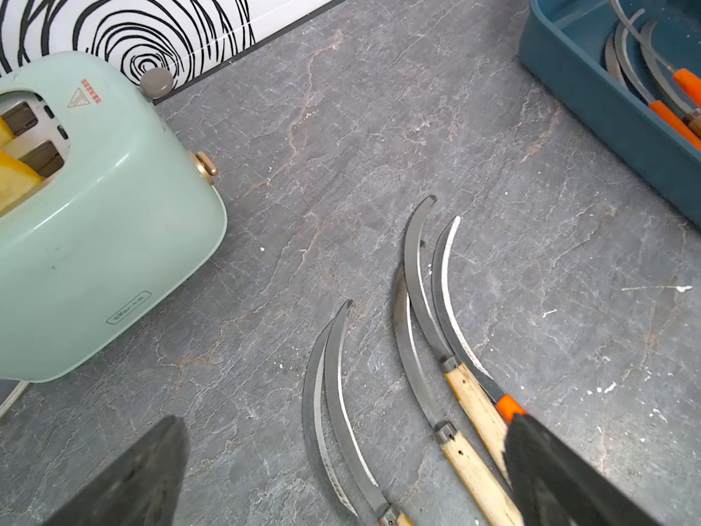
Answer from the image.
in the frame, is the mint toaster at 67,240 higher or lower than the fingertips Higher.
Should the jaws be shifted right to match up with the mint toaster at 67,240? No.
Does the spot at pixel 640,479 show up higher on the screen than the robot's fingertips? No.
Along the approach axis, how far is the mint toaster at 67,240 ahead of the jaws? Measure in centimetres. 13.0
